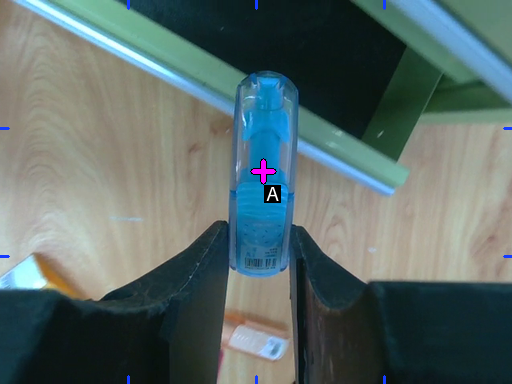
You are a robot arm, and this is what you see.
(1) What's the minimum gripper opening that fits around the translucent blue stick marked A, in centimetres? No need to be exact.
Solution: 2 cm
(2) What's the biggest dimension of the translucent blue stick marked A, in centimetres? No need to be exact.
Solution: 8 cm
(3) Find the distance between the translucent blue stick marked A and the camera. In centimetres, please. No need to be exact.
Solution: 12 cm
